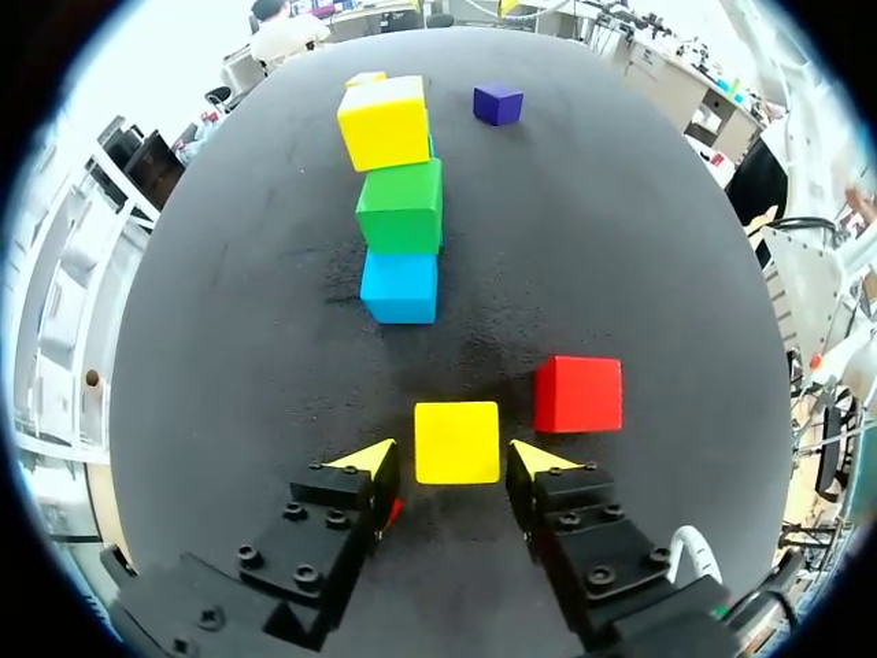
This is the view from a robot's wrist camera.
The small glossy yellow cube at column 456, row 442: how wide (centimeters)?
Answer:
3.1 centimeters
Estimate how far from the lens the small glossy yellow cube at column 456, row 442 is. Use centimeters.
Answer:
9.8 centimeters
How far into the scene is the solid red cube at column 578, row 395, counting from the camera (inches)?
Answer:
4.2 inches
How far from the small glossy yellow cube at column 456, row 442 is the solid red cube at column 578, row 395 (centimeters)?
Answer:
5.2 centimeters
